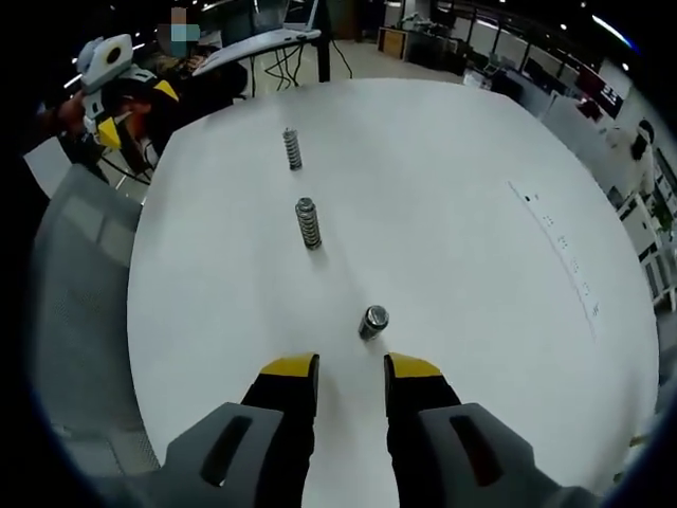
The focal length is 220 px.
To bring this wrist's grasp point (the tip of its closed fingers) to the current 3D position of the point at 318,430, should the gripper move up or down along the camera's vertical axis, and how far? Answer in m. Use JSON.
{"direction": "down", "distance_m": 0.071}

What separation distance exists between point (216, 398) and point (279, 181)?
0.24m

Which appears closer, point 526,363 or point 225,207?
point 526,363

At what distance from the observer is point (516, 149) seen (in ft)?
1.09

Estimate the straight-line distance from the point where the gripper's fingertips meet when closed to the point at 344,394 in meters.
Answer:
0.05

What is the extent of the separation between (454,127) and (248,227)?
397mm

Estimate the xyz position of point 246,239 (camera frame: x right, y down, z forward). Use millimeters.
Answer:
(-103, -19, 214)

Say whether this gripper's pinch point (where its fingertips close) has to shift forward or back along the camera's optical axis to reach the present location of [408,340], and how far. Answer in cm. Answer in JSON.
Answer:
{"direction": "forward", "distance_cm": 4.6}

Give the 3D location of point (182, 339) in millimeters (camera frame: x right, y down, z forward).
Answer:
(-158, 77, 163)

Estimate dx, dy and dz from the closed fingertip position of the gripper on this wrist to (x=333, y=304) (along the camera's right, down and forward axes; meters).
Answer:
(-0.015, -0.023, 0.060)

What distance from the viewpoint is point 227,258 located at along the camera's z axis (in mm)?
203

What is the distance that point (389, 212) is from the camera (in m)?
0.23

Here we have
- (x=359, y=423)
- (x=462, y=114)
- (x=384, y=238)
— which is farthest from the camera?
(x=462, y=114)

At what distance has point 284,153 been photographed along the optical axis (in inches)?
11.01

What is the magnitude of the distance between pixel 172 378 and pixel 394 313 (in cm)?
22.1

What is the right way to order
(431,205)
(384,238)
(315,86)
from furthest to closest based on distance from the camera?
1. (315,86)
2. (431,205)
3. (384,238)

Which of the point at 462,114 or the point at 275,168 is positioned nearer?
the point at 275,168

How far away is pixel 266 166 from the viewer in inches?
10.51

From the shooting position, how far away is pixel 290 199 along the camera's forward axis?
23.9cm

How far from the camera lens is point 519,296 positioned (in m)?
0.19

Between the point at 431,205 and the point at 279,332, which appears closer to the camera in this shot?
the point at 279,332

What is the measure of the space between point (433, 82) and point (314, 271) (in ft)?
2.27

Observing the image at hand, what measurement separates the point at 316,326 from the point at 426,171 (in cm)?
23.2

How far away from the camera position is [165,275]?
0.630 ft

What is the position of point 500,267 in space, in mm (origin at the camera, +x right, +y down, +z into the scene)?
(168, 9, 204)

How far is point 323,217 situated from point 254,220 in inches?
2.97

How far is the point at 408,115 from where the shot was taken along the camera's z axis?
1.133ft
